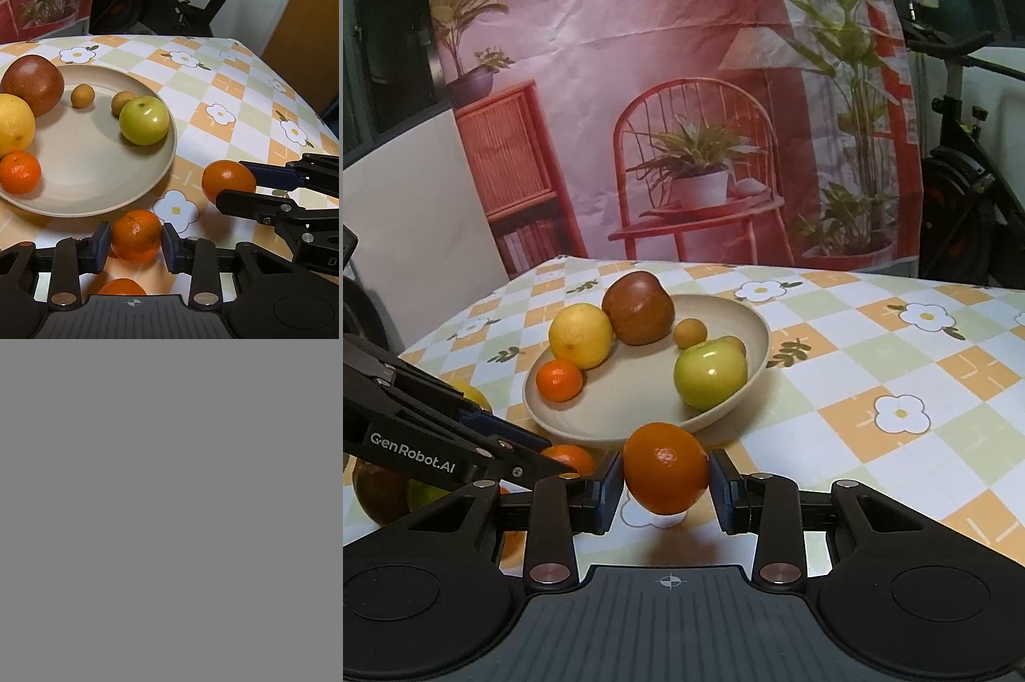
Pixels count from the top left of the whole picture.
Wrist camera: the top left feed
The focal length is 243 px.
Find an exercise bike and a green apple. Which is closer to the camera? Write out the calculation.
Exercise bike: at (172, 1), depth ≈ 81.7 cm
Green apple: at (145, 120), depth ≈ 21.3 cm
Depths: 21.3 < 81.7
Answer: green apple
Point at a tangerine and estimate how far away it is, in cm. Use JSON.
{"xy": [136, 234], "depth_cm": 14.9}
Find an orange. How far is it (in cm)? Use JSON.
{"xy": [223, 178], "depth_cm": 15.9}
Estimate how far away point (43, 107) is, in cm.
21.7
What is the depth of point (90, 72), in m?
0.277
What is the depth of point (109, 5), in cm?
108.3
